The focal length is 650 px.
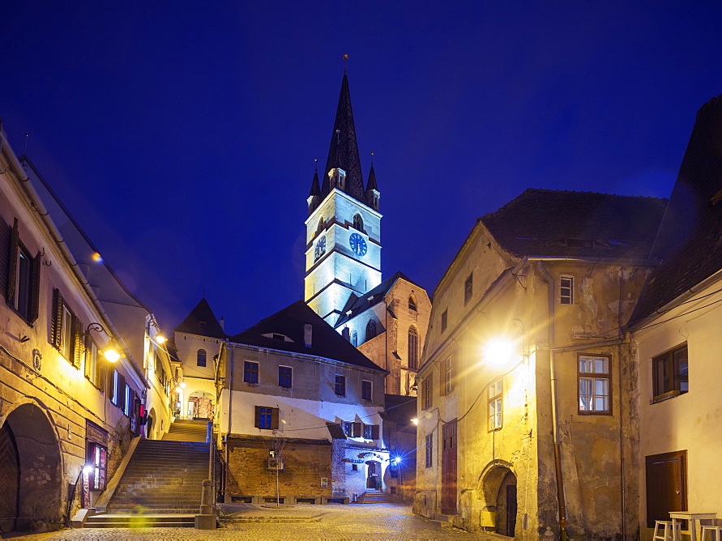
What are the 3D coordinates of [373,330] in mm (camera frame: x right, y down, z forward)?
(1279, 5962, 64642)

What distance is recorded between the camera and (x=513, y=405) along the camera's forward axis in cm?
1570

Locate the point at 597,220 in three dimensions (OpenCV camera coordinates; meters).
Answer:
(6.55, -1.38, 18.21)

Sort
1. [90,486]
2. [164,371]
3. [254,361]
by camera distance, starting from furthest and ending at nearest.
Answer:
[164,371] > [254,361] > [90,486]

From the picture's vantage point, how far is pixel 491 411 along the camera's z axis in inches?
686

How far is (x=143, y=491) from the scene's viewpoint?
75.5 ft

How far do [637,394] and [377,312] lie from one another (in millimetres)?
50129

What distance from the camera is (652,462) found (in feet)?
44.9

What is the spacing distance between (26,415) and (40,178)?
1400 cm

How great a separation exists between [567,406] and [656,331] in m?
2.49

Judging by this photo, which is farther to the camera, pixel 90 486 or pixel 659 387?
pixel 90 486

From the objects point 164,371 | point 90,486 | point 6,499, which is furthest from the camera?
point 164,371

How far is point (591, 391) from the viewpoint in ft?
48.5

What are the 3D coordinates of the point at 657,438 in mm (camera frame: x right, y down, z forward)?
(6089, 3453, 13510)

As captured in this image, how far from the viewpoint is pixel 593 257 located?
15.2 meters

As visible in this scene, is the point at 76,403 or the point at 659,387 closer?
the point at 659,387

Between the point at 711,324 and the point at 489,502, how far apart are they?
810 centimetres

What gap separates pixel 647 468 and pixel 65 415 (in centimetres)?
1308

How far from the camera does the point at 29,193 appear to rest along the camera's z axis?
11.9m

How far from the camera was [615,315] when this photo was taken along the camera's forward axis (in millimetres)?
15219

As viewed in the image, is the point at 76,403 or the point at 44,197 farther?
the point at 44,197

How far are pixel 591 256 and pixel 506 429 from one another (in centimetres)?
463

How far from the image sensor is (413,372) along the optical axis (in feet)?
201
